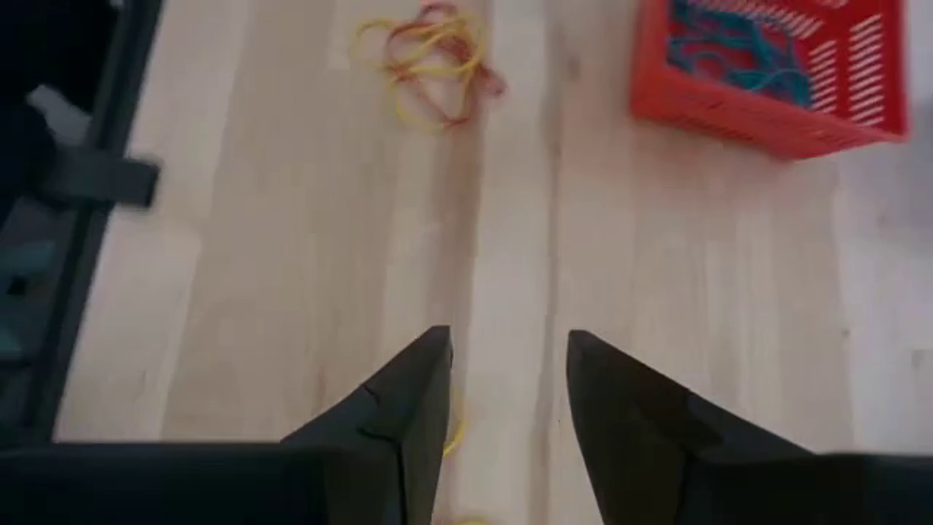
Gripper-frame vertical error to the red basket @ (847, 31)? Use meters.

up by 0.090 meters

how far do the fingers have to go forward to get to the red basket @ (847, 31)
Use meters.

0.235 meters

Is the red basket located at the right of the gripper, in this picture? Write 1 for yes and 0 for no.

1

